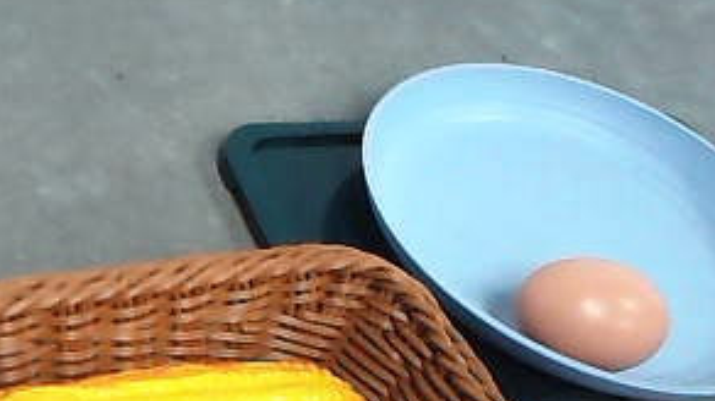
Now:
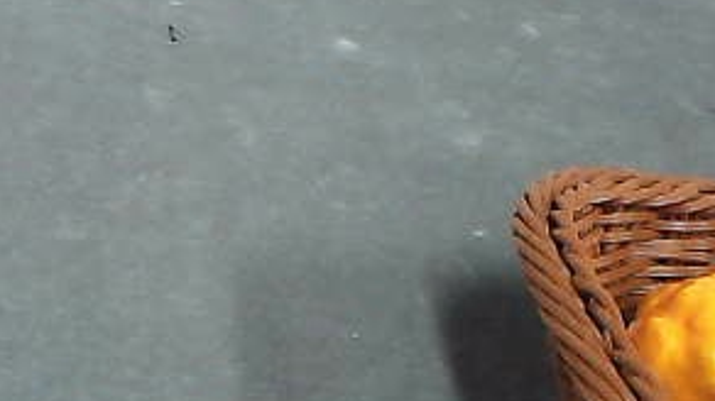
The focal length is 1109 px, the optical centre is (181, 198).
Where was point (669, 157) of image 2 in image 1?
[72, 145]
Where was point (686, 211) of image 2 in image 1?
[11, 315]
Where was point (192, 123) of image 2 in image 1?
out of view
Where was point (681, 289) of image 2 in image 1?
out of view
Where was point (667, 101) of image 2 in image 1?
[79, 75]
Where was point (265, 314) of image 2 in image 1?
out of view
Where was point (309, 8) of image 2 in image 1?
out of view
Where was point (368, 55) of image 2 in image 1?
out of view
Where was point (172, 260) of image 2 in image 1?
out of view
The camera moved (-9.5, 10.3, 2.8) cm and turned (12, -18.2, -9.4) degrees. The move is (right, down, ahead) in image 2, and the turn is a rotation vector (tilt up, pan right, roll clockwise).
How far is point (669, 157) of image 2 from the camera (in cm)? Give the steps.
Match in image 1: (72, 145)
Lens distortion: small
Without the rotation = (72, 145) rotated by (-12, 18.2, 9.4) degrees = (420, 393)
Shift in x = 420 - 669 = -249 px
Pixels from centre = 420 - 181 = 239 px
Depth = (focal length · move right - pixels from centre · move ahead) / shift = (1109 · (-9.5) - 239 · 2.8) / (-249) = (-10535.5 - 669.2) / (-249) = -11204.7 / (-249) = 45.0 cm
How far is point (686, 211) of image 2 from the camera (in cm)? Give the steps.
Match in image 1: (11, 315)
Lens distortion: small
Without the rotation = (11, 315) rotated by (-12, 18.2, 9.4) degrees = (329, 558)
Shift in x = 329 - 686 = -357 px
Pixels from centre = 329 - 181 = 148 px
Depth = (focal length · move right - pixels from centre · move ahead) / shift = (1109 · (-9.5) - 148 · 2.8) / (-357) = (-10535.5 - 414.4) / (-357) = -10949.9 / (-357) = 30.7 cm
